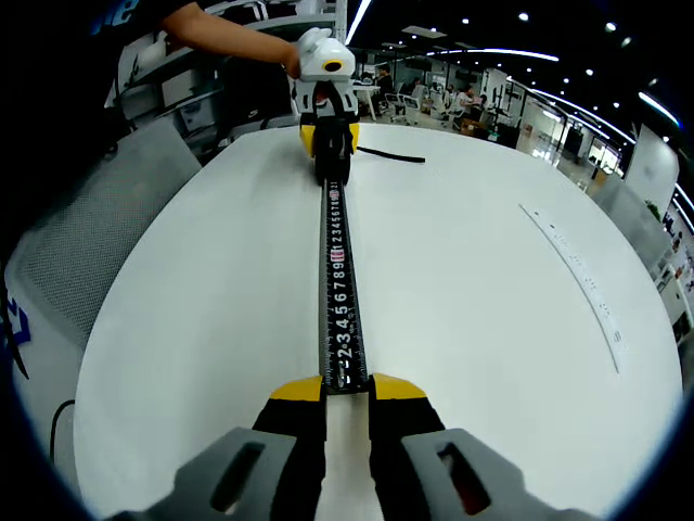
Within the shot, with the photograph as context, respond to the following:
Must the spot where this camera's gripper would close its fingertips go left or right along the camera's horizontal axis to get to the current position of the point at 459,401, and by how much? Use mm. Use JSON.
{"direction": "right", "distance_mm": 65}

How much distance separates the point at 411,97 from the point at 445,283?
15.644 feet

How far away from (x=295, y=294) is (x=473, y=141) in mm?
696

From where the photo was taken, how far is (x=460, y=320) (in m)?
0.16

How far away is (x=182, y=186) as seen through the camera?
343 mm

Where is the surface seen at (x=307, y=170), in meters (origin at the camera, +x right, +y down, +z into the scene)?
(-0.066, -0.149, 0.323)

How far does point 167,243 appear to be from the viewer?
8.32 inches

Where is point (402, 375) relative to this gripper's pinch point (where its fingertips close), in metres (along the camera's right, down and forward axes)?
(0.029, 0.006, 0.007)

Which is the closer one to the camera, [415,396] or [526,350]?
[415,396]

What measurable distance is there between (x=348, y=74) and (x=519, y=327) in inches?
14.58

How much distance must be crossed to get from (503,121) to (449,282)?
202.80 inches

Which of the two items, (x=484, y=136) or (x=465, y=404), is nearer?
(x=465, y=404)

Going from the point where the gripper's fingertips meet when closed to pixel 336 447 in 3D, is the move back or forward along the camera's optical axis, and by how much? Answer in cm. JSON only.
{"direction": "back", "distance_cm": 2.5}

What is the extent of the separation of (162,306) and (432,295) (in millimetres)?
238

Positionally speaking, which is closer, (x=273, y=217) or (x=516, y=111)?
(x=273, y=217)

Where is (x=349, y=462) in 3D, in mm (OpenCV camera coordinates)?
(-1, 108, 94)

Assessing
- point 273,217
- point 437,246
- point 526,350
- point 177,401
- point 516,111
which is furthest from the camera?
point 516,111

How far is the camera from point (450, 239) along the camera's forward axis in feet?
0.73

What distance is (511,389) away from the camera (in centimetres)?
11.8

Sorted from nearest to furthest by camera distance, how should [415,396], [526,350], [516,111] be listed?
1. [415,396]
2. [526,350]
3. [516,111]

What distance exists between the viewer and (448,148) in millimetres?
455

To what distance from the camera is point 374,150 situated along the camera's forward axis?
36.8 centimetres

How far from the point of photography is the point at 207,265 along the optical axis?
19.0 cm

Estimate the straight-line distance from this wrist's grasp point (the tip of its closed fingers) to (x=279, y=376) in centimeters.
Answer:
5.0

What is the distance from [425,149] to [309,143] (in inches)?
10.76

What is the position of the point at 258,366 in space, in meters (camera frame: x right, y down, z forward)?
(-0.061, 0.064, 0.132)

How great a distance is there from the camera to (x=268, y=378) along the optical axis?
0.13m
